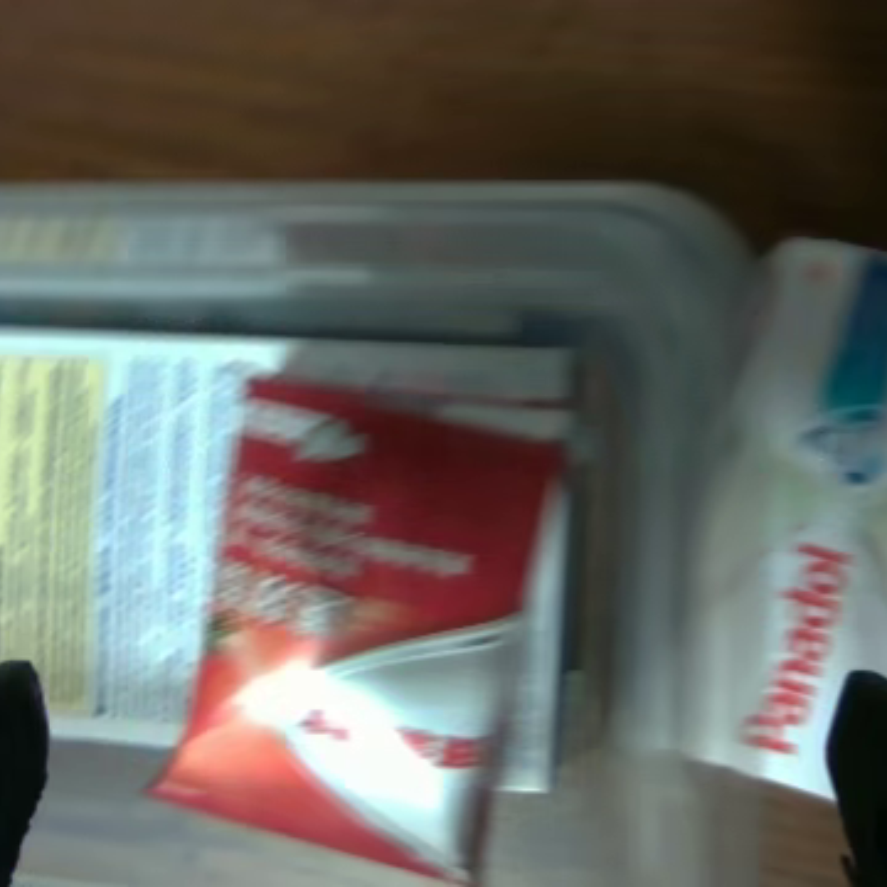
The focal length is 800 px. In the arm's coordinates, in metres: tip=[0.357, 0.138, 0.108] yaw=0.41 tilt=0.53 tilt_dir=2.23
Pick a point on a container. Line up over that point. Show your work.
Container: at (604, 269)
Going straight down, the gripper lands at: (476, 654)
Gap right in the picture ≈ 0.028 m
Gap up in the picture ≈ 0.090 m
Picture right, in the arm's axes = (cos(yaw), sin(yaw)) = (cos(0.41), sin(0.41)) = (0.917, 0.399)
Picture up, in the arm's axes = (-sin(yaw), cos(yaw)) = (-0.399, 0.917)
Move = gap right × picture right + gap up × picture up = 0.028 × (0.917, 0.399) + 0.090 × (-0.399, 0.917) = (-0.010, 0.094) m
Target = tip + move = (0.357, 0.138) + (-0.010, 0.094) = (0.347, 0.232) m
Distance to move = √((-0.010)² + 0.094²) = 0.095 m
Lined up already (within 0.02 m)? 0.095 ≥ 0.02, so no
